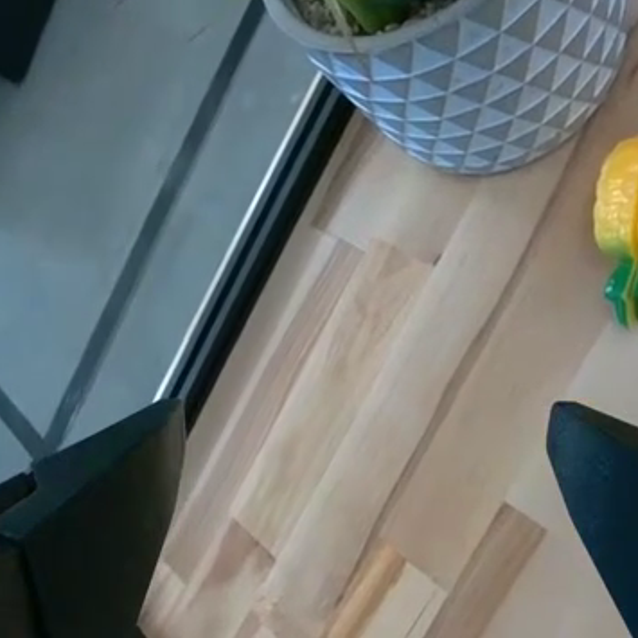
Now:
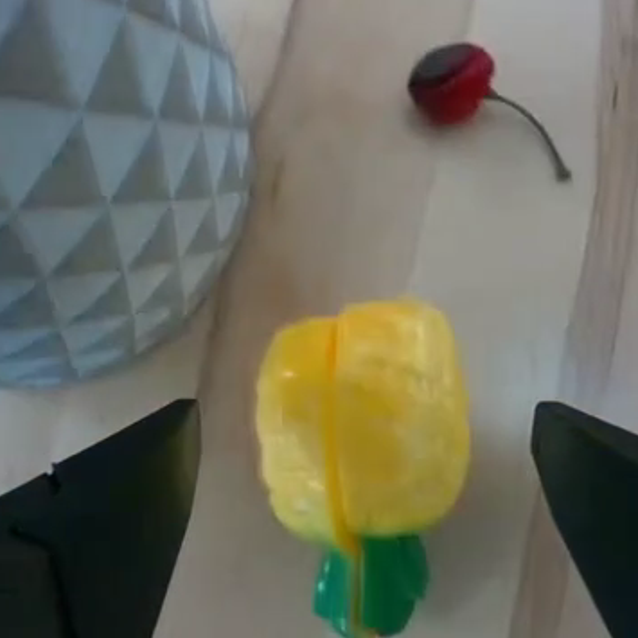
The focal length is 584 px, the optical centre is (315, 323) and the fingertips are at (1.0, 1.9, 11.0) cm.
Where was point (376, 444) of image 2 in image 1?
out of view
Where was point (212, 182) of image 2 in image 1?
[602, 56]
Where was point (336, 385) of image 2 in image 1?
out of view
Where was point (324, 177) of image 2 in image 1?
out of view
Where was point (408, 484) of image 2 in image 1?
out of view
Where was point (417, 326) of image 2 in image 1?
out of view
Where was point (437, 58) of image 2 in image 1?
out of view
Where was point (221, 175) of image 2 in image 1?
[606, 54]
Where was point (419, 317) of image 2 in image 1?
out of view
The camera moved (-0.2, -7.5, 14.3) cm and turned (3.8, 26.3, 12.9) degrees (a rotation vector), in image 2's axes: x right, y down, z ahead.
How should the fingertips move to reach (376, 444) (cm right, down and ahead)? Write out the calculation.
Same point in image 1: out of view, so can't triangulate
Estimated depth: about 11.5 cm
Right of the camera = (x - centre x) * depth / focal length = (376 - 315) * 11.5 / 584 = 1.2 cm
Down from the camera = (y - centre y) * depth / focal length = (444 - 323) * 11.5 / 584 = 2.4 cm
Offset = (right, down, depth) - fingertips = (1.2, 2.4, 11.5) - (1.0, 1.9, 11.0) = (0.2, 0.5, 0.5) cm
Between the fingers? yes
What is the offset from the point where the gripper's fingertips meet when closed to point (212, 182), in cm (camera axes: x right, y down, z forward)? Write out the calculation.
Same point in image 1: (602, 56)
Lens distortion: small
Without the rotation = (602, 56) rotated by (-3.8, -26.3, -12.9) degrees = (259, 99)
Shift in y = 99 - 182 = -83 px
Pixels from centre = 99 - 323 = -224 px
Depth = (focal length * move down - pixels from centre * move ahead) / shift = (584 * (-7.5) - (-224) * 14.3) / (-83) = (-4380 - (-3203.2)) / (-83) = -1176.8 / (-83) = 14.2 cm
Right of the camera = (x - centre x) * depth / focal length = (212 - 315) * 14.2 / 584 = -2.5 cm
Down from the camera = (y - centre y) * depth / focal length = (182 - 323) * 14.2 / 584 = -3.4 cm
Offset = (right, down, depth) - fingertips = (-2.5, -3.4, 14.2) - (1.0, 1.9, 11.0) = (-3.5, -5.3, 3.2) cm
Between the fingers? no
